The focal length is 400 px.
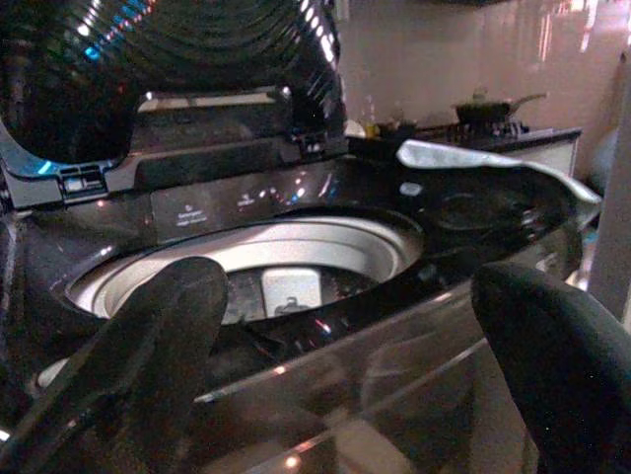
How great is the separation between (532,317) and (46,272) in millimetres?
451

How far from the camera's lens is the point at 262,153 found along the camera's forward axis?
2.065 ft

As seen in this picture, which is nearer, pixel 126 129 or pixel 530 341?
pixel 530 341

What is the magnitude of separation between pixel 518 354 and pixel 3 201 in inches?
22.21

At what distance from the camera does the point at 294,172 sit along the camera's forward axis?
2.207ft

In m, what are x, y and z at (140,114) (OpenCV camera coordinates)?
(-0.238, -0.163, 0.535)

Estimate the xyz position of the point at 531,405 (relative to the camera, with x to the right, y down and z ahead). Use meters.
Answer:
(0.043, 0.034, 0.080)

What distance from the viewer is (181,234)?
0.60 meters

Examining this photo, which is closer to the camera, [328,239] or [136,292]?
[136,292]

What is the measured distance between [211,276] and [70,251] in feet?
1.46

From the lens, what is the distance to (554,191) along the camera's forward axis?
40.6cm

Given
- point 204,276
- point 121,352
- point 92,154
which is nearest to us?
point 121,352

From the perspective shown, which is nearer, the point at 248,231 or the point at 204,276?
the point at 204,276

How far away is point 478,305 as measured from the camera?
0.347ft

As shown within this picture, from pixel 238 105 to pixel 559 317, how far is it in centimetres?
58.7

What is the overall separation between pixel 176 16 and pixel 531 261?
0.49m

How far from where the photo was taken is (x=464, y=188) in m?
0.52

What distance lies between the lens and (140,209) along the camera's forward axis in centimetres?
55.7

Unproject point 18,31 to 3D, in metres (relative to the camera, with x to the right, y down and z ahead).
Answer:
(-0.325, -0.221, 0.434)

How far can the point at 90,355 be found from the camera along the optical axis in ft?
0.22

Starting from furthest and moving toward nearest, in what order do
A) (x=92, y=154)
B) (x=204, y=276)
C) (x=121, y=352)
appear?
(x=92, y=154)
(x=204, y=276)
(x=121, y=352)

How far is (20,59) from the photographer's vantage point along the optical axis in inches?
17.17

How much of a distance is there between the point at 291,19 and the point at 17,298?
0.50 meters
